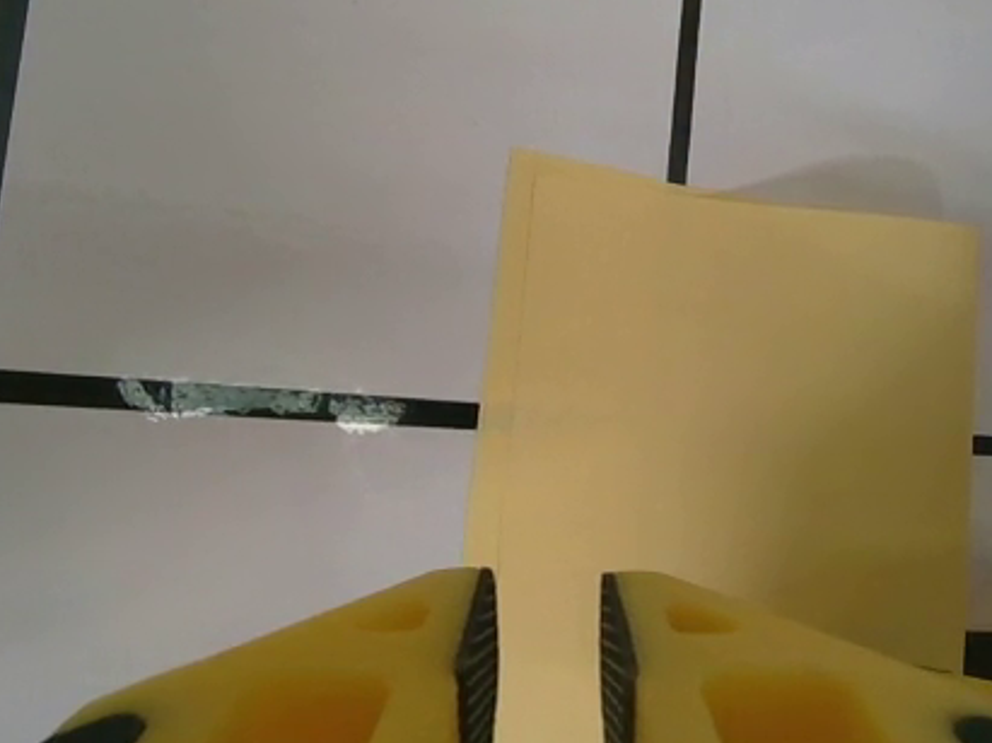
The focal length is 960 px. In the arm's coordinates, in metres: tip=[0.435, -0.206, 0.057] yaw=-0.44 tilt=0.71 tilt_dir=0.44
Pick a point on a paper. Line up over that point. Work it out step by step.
Paper: pixel (734, 406)
Where the gripper would land: (386, 527)
Gap right in the picture ≈ 0.061 m
Gap up in the picture ≈ 0.016 m
Picture right, in the arm's axes = (cos(yaw), sin(yaw)) = (cos(-0.44), sin(-0.44)) = (0.905, -0.426)
Picture up, in the arm's axes = (-sin(yaw), cos(yaw)) = (0.426, 0.905)
Move = gap right × picture right + gap up × picture up = 0.061 × (0.905, -0.426) + 0.016 × (0.426, 0.905) = (0.062, -0.012) m
New position = tip + move = (0.435, -0.206) + (0.062, -0.012) = (0.497, -0.218) m
Length of the move = √(0.062² + (-0.012)²) = 0.063 m
Lined up before the move (within 0.02 m)? 0.063 ≥ 0.02, so no
